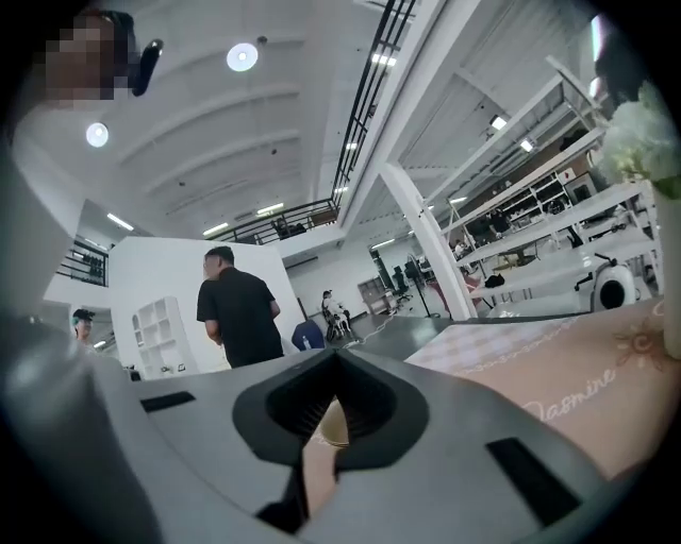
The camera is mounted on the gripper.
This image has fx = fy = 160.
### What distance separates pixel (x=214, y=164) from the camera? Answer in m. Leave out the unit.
3.92

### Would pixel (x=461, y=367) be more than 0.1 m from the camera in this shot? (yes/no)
Yes.

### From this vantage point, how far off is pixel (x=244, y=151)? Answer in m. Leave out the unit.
4.08

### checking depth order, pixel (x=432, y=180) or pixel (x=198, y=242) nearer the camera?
pixel (x=198, y=242)

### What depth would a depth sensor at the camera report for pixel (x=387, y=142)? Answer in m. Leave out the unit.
1.74

